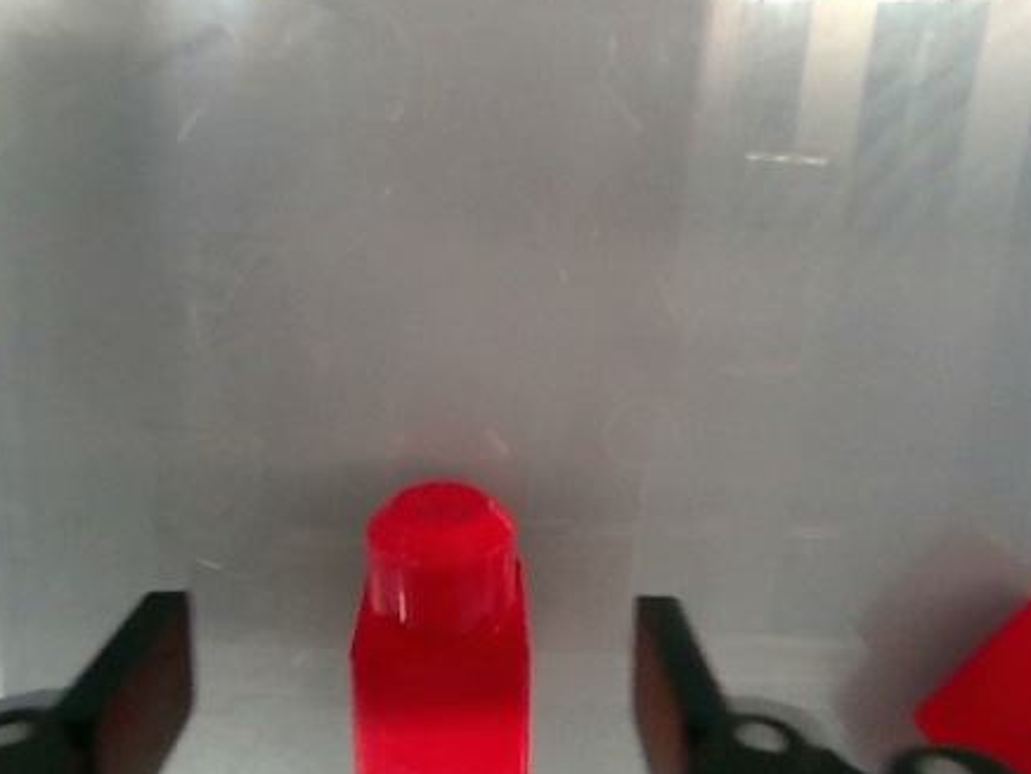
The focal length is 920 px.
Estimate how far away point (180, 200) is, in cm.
16.3
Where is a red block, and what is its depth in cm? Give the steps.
Pixel: (443, 711)
Opposite edges: (351, 654), (530, 654)
Size in pixels = 530 - 351 = 179 px
Actual size ≈ 2.9 cm
Distance from the camera = focal length × actual size / size in pixels = 920 × 2.9 / 179 = 14.9 cm
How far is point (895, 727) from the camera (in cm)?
18.4
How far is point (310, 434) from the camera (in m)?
0.173
